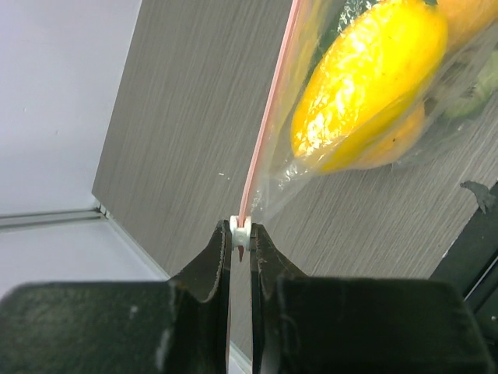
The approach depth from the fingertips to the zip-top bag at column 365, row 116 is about 0.04 m.
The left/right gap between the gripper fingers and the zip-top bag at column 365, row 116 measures 0.06 m to the right.
